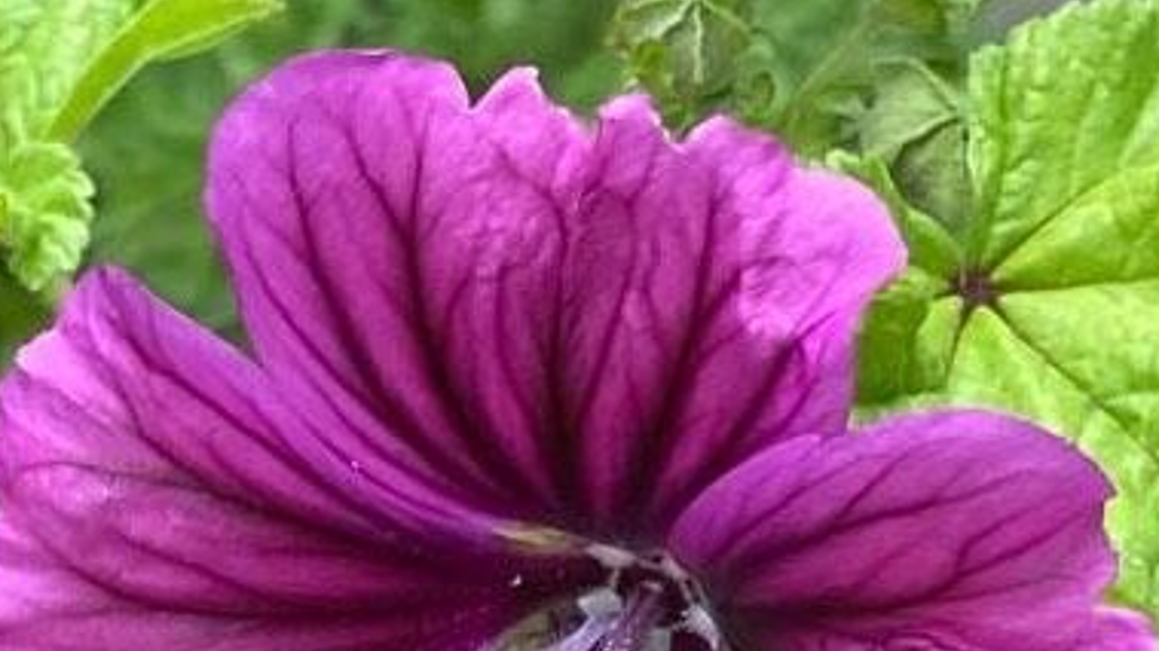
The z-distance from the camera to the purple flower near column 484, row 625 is 0.232 metres.
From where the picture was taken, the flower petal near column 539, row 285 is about 0.212 metres away.
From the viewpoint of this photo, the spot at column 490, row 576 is 0.230 metres away.
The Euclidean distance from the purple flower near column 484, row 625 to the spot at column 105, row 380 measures 0.028 metres.
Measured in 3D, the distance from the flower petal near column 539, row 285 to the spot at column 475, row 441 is 0.011 metres.
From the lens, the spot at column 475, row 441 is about 0.221 metres away.
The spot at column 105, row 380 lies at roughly 0.213 metres from the camera.
